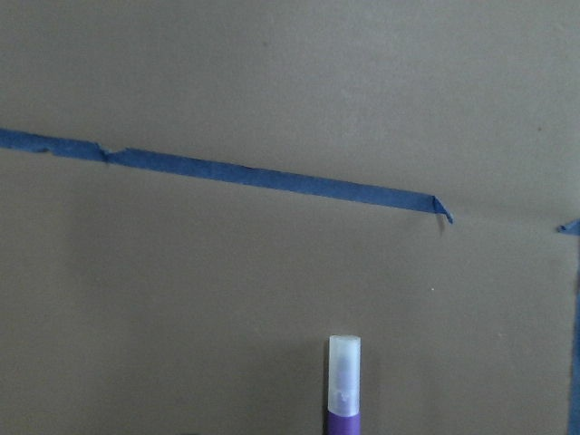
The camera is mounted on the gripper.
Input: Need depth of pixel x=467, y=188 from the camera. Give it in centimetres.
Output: 23.1 centimetres
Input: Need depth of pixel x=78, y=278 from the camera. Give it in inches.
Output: 8.4 inches
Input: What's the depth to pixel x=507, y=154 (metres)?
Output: 0.235 metres
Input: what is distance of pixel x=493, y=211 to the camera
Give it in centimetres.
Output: 23.1 centimetres
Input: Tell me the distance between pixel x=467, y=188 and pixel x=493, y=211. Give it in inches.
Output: 0.8 inches
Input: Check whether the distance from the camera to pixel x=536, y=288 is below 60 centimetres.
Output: yes
